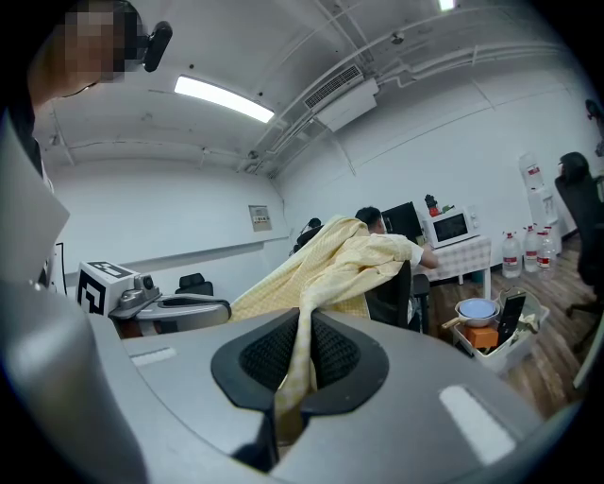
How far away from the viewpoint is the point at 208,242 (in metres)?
2.001

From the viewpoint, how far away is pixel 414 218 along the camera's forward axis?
4.368 feet

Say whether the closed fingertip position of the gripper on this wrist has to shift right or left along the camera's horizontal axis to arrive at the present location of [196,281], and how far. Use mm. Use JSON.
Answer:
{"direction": "left", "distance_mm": 1482}

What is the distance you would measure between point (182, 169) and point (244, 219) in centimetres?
144.4

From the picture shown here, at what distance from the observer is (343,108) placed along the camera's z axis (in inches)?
63.51

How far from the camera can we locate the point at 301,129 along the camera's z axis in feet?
7.168

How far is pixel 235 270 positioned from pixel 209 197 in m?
1.351

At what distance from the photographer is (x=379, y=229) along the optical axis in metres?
0.964

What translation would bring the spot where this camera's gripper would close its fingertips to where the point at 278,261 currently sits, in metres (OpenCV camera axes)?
(-0.514, 0.450, 2.839)

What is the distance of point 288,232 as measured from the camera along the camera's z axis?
10.833ft

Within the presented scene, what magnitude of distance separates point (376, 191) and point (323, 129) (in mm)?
1554

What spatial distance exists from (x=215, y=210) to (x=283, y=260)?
166.4 cm

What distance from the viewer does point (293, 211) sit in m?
3.156

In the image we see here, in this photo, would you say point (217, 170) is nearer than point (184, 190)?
No

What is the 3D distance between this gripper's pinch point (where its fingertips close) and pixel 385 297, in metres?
0.447

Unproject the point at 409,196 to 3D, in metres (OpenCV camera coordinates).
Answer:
(1.512, -0.591, 1.740)

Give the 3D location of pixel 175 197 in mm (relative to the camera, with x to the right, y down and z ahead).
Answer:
(-2002, -627, 1738)

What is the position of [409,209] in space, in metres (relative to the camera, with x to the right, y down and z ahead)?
(1.170, -0.311, 1.365)

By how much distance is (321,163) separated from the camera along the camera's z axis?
2.552m

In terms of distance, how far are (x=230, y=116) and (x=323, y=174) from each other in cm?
186.5

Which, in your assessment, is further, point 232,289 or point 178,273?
point 232,289

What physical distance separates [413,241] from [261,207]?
2713 mm

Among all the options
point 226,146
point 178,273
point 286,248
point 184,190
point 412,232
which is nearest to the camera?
point 412,232

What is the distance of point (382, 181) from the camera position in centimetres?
194.8

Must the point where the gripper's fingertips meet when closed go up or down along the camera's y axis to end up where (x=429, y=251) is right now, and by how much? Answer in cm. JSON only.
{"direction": "down", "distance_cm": 4.2}

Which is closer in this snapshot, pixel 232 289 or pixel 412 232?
pixel 412 232

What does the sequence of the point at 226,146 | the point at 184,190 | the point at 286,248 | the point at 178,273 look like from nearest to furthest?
the point at 178,273
the point at 184,190
the point at 226,146
the point at 286,248
